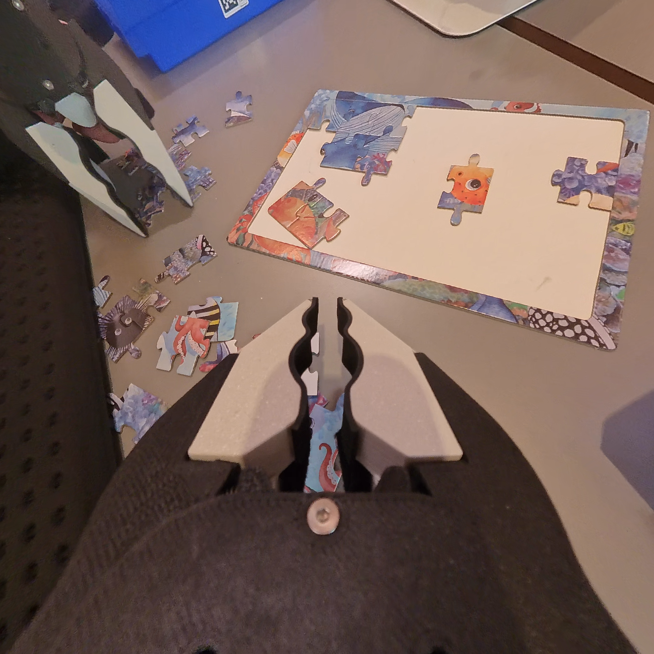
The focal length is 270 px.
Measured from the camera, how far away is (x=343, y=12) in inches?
14.31

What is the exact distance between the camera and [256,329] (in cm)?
22.0

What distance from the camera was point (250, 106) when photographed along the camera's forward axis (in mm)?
329

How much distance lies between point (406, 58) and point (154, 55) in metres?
0.336

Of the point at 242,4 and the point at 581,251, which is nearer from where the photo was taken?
the point at 581,251

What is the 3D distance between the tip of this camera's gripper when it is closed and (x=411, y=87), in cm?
28.5

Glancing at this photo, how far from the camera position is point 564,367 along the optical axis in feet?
0.557

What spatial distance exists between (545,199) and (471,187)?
0.179 ft

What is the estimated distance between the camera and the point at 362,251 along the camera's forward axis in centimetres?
22.8

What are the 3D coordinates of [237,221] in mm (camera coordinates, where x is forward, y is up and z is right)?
(263, 101, -86)

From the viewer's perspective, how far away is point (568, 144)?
0.226m

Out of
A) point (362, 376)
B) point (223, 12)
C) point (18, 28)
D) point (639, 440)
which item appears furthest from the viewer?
point (223, 12)

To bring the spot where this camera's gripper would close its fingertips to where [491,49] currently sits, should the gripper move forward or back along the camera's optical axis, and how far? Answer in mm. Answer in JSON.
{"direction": "forward", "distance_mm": 132}

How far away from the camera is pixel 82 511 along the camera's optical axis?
17.5 centimetres

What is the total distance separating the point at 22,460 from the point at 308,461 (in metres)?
0.203

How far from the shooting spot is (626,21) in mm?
263

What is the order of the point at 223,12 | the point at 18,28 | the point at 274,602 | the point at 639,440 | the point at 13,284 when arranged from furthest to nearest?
the point at 223,12 > the point at 13,284 > the point at 18,28 > the point at 639,440 > the point at 274,602

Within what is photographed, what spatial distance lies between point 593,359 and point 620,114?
0.717 ft

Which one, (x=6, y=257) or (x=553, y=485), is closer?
(x=553, y=485)

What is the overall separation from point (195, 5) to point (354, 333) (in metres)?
0.524

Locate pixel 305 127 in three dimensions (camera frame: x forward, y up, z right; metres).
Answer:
(0.295, 0.215, -0.024)

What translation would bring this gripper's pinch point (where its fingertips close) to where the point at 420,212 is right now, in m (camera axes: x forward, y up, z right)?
(0.078, 0.082, 0.078)

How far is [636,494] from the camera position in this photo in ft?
0.469

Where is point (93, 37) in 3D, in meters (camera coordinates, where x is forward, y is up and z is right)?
(0.449, 0.474, -0.383)

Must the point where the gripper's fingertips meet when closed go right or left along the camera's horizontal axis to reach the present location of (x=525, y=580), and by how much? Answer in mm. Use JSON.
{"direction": "right", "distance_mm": 30}

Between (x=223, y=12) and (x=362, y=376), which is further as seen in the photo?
(x=223, y=12)

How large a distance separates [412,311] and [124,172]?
37.2 cm
